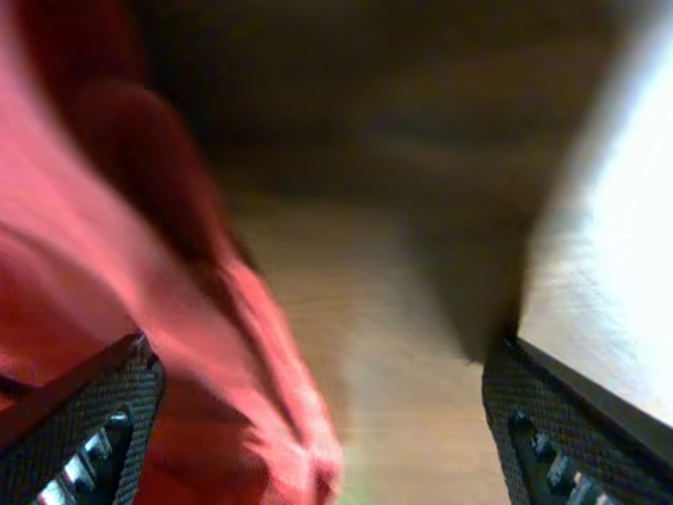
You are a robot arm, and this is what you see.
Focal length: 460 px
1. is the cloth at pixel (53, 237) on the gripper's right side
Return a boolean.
False
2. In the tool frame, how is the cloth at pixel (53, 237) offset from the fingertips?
58 mm left / 33 mm up / 18 mm forward
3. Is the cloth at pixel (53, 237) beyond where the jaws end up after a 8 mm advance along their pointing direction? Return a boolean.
True
